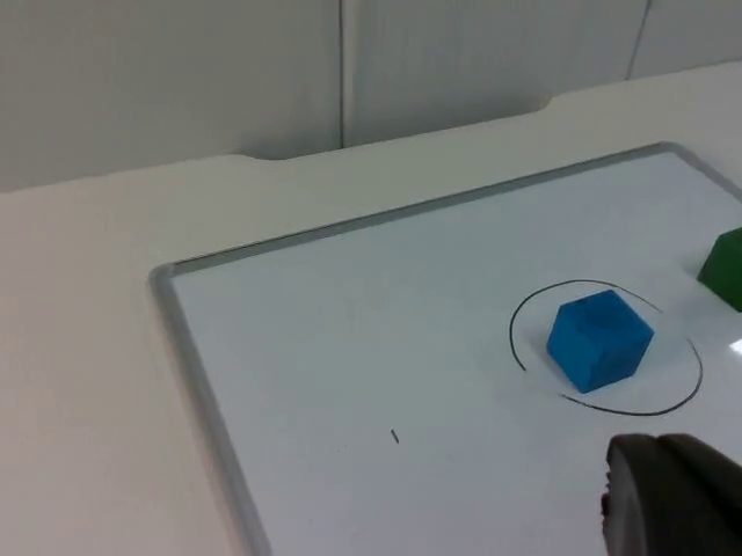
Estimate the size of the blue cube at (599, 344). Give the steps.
Real size ≈ 7.7 cm
Edges: (561, 306), (631, 375)
Size in the image = √((631 − 561)² + (375 − 306)²) = 98 px
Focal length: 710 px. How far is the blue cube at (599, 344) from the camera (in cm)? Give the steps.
Distance from the camera = focal length × real size / size in the image = 710 × 7.7 / 98 = 55.8 cm
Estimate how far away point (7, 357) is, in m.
0.535
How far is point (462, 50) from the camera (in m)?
0.808
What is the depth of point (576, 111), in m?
0.871
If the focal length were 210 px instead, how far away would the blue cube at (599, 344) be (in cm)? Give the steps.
Distance from the camera = focal length × real size / size in the image = 210 × 7.7 / 98 = 16.5 cm
